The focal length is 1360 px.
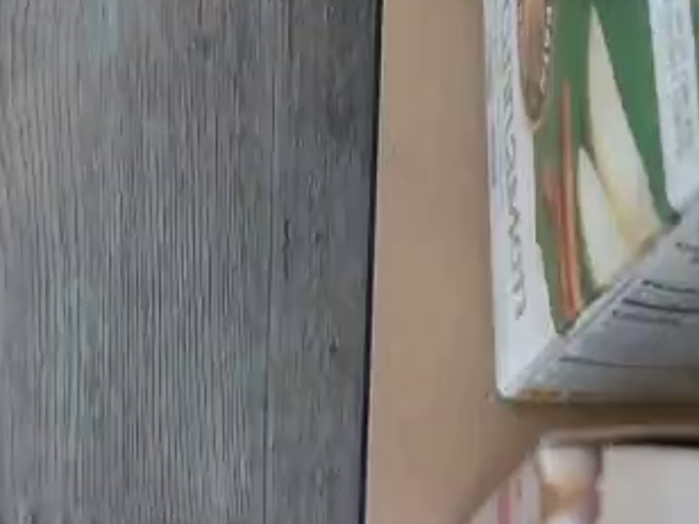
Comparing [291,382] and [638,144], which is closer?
[638,144]

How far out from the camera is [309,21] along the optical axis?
16.89 inches

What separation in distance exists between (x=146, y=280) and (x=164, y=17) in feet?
0.27

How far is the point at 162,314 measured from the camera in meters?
0.40

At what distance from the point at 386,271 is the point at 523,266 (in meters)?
0.06

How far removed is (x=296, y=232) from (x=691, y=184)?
0.26m

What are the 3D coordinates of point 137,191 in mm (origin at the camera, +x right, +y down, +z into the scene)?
(-62, -20, 414)

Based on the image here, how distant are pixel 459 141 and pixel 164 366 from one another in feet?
0.39

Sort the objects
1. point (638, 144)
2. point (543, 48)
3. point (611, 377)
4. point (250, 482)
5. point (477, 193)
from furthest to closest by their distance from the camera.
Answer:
point (250, 482) > point (477, 193) > point (611, 377) > point (543, 48) > point (638, 144)

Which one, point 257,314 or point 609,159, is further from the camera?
point 257,314

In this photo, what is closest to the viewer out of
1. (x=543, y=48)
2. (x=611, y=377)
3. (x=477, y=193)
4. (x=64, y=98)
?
(x=543, y=48)

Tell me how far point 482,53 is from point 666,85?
0.17 m

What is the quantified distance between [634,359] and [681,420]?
0.215ft

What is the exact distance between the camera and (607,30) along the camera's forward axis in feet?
0.65

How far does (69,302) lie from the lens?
1.328 ft

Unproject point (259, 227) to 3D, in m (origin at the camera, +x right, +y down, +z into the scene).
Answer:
(-0.026, -0.010, 0.411)

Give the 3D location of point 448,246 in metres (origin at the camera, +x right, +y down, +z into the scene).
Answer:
(0.024, -0.004, 0.329)

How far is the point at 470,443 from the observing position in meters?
0.32

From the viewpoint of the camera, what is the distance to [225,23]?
0.43 meters

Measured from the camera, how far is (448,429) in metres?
0.32

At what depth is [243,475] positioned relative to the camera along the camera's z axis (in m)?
0.39

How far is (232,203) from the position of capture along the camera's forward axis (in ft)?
1.36

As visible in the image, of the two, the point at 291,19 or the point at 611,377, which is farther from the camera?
the point at 291,19
